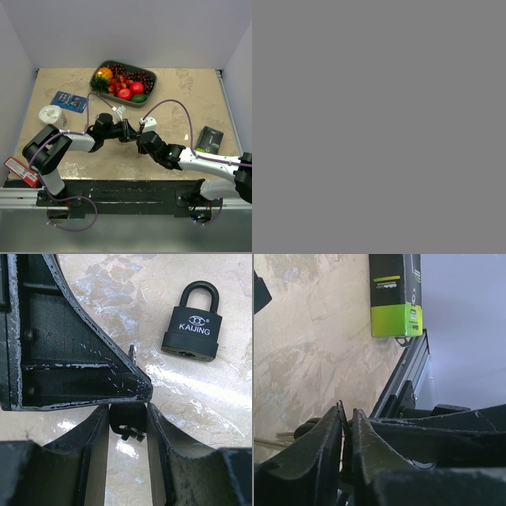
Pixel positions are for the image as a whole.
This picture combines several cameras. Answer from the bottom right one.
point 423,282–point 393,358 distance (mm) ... 239
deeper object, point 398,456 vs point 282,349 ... point 282,349
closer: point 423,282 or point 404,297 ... point 404,297
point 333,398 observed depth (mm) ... 312
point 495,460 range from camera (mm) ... 154
